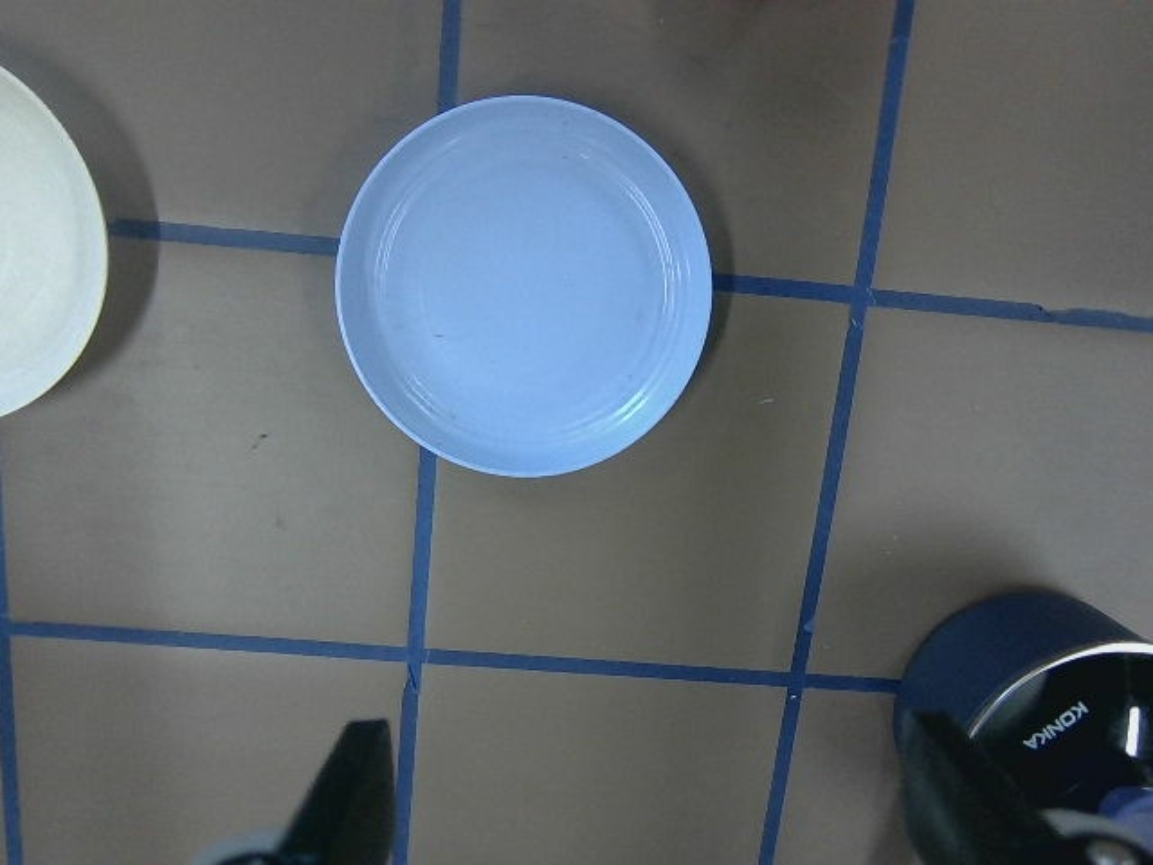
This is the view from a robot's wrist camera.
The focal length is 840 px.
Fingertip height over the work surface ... 338 mm
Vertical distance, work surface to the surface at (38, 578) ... 0 mm
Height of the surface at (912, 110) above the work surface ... 0 mm
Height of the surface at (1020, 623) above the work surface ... 40 mm
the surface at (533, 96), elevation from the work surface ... 20 mm
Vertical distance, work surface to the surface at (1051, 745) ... 78 mm
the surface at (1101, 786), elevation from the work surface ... 96 mm
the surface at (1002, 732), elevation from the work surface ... 57 mm
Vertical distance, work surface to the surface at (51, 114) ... 22 mm
